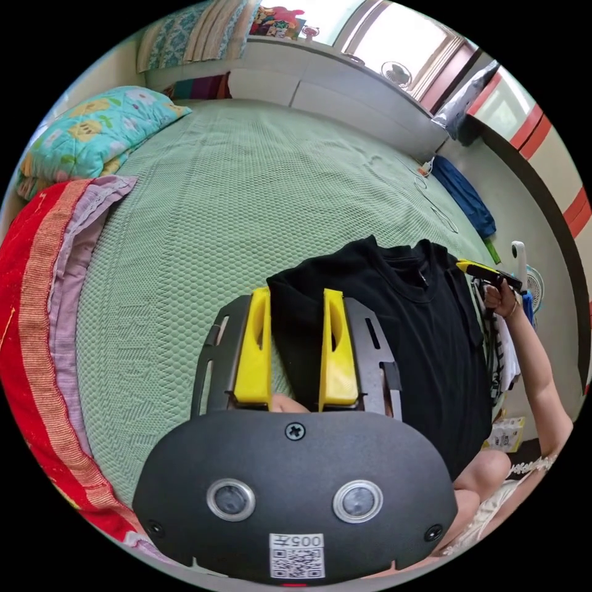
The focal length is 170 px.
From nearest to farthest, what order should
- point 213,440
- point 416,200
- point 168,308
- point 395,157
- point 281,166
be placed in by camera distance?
point 213,440 < point 168,308 < point 281,166 < point 416,200 < point 395,157

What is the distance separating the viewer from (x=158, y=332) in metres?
0.137

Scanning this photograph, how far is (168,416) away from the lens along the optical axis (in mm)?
111

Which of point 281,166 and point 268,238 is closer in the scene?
point 268,238

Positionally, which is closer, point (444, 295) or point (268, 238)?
point (268, 238)

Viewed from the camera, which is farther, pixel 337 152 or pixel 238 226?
pixel 337 152

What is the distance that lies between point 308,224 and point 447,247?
465 millimetres

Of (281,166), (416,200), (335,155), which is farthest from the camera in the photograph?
(416,200)

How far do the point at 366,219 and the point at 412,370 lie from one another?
259 millimetres

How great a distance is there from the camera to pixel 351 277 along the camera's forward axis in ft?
0.673

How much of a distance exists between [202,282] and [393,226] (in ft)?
1.160

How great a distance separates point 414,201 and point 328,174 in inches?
14.26

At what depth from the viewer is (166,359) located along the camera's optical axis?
5.16 inches

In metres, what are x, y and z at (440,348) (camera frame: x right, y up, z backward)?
(0.234, -0.078, -0.219)

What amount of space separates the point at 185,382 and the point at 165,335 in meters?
0.049

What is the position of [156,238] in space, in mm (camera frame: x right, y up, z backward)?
(-177, 79, -168)

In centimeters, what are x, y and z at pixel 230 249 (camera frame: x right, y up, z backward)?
(-7.9, 6.1, -19.2)

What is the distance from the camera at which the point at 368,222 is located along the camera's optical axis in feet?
0.917

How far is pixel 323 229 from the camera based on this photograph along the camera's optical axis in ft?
0.796

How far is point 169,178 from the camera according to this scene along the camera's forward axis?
20.5cm

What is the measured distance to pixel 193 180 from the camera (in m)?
0.216

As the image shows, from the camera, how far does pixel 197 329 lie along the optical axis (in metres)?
0.151

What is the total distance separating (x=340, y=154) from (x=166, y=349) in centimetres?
61.7
